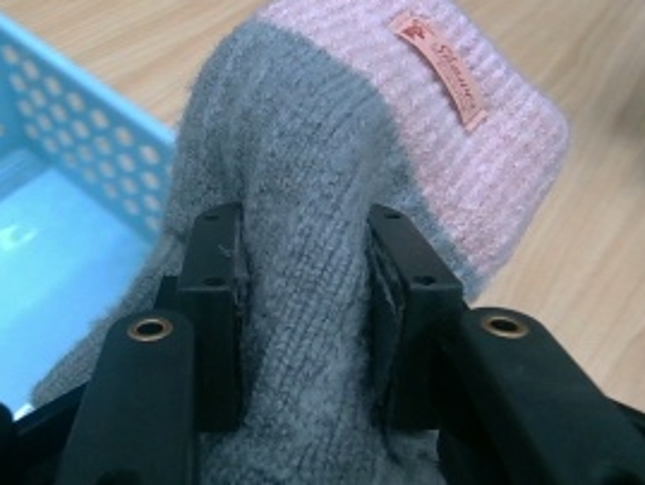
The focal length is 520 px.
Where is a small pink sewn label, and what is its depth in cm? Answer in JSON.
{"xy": [411, 27], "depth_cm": 11.5}
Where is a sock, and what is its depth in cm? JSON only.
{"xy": [322, 130], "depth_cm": 9.7}
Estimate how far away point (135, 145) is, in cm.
21.8
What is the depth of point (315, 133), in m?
0.10
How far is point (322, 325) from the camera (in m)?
0.09
